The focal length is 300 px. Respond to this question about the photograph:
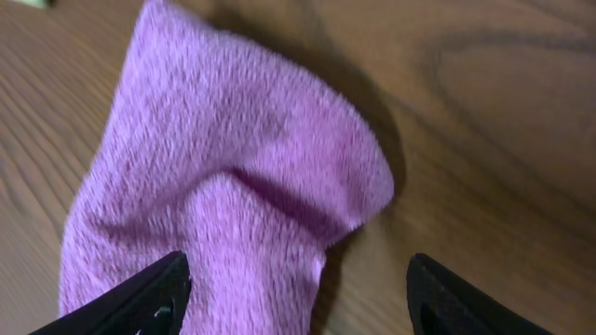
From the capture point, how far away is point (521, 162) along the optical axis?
14.7 cm

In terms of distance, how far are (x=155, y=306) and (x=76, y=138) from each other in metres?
0.216

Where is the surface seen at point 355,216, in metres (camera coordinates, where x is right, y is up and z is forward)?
(0.030, -0.025, 0.151)

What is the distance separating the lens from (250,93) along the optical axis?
0.155m

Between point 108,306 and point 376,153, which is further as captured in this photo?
point 376,153

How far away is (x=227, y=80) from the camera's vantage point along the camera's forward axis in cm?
15.3

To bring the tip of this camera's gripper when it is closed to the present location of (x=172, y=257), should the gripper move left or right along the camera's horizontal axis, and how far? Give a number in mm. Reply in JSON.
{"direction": "left", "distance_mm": 35}

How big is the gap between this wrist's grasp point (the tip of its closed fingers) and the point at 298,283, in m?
0.066

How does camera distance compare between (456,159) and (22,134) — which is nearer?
(456,159)

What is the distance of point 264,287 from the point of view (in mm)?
158

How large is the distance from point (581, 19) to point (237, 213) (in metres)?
0.200

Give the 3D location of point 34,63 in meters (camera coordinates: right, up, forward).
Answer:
(-0.226, 0.089, 0.260)

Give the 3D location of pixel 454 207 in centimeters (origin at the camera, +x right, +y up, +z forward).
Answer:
(8.1, -2.1, 15.2)

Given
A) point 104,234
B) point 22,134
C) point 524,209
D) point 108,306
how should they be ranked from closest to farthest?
point 108,306 → point 524,209 → point 104,234 → point 22,134

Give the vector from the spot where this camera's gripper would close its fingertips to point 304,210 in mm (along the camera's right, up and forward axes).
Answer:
(5, 11, 70)

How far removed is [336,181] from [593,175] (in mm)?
117

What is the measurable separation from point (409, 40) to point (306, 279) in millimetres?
143

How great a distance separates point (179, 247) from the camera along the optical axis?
18.2cm

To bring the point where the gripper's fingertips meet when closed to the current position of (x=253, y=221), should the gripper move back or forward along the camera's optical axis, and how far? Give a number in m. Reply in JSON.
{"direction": "forward", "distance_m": 0.070}

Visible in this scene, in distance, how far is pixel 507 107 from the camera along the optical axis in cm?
15.2

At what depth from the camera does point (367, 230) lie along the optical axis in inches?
6.42

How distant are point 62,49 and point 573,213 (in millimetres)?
364

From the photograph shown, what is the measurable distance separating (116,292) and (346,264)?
0.121m

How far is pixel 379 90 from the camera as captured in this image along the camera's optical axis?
6.74 inches

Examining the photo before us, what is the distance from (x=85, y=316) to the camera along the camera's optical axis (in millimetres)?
57

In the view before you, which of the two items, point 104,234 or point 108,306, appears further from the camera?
point 104,234

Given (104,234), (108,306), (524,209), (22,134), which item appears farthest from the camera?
(22,134)
